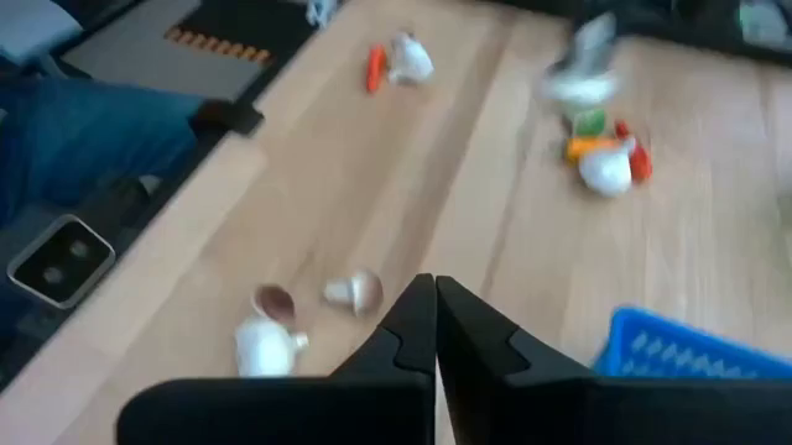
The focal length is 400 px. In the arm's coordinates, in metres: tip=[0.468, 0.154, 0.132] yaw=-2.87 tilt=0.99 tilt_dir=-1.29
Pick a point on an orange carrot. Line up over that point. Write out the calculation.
Orange carrot: at (378, 56)
Going straight down, the gripper lands at: (419, 407)
Gap right in the image ≈ -0.031 m
Gap up in the image ≈ 0.287 m
Image right, in the arm's axes = (cos(yaw), sin(yaw)) = (cos(-2.87), sin(-2.87)) = (-0.963, -0.268)
Image up, in the arm's axes = (-sin(yaw), cos(yaw)) = (0.268, -0.963)
Move = gap right × image right + gap up × image up = -0.031 × (-0.963, -0.268) + 0.287 × (0.268, -0.963) = (0.107, -0.268) m
Goal = tip + move = (0.468, 0.154) + (0.107, -0.268) = (0.575, -0.114) m
Length of the move = √(0.107² + (-0.268)²) = 0.289 m
Already lined up (within 0.02 m)? 0.289 ≥ 0.02, so no
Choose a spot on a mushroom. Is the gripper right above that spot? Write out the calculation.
Mushroom: at (353, 291)
Going straight down, the gripper lands at: (419, 407)
Gap right in the image ≈ -0.037 m
Gap up in the image ≈ 0.055 m
Image right, in the arm's axes = (cos(yaw), sin(yaw)) = (cos(-2.87), sin(-2.87)) = (-0.963, -0.268)
Image up, in the arm's axes = (-sin(yaw), cos(yaw)) = (0.268, -0.963)
Move = gap right × image right + gap up × image up = -0.037 × (-0.963, -0.268) + 0.055 × (0.268, -0.963) = (0.050, -0.043) m
Goal = tip + move = (0.468, 0.154) + (0.050, -0.043) = (0.518, 0.111) m
Length of the move = √(0.050² + (-0.043)²) = 0.066 m
Lined up (within 0.02 m)? 0.066 ≥ 0.02, so no
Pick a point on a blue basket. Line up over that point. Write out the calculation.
Blue basket: at (656, 347)
Going straight down, the gripper lands at: (419, 407)
Gap right in the image ≈ 0.115 m
Gap up in the image ≈ 0.019 m
Image right, in the arm's axes = (cos(yaw), sin(yaw)) = (cos(-2.87), sin(-2.87)) = (-0.963, -0.268)
Image up, in the arm's axes = (-sin(yaw), cos(yaw)) = (0.268, -0.963)
Move = gap right × image right + gap up × image up = 0.115 × (-0.963, -0.268) + 0.019 × (0.268, -0.963) = (-0.106, -0.049) m
Goal = tip + move = (0.468, 0.154) + (-0.106, -0.049) = (0.362, 0.105) m
Length of the move = √((-0.106)² + (-0.049)²) = 0.117 m
Already lined up (within 0.02 m)? 0.117 ≥ 0.02, so no
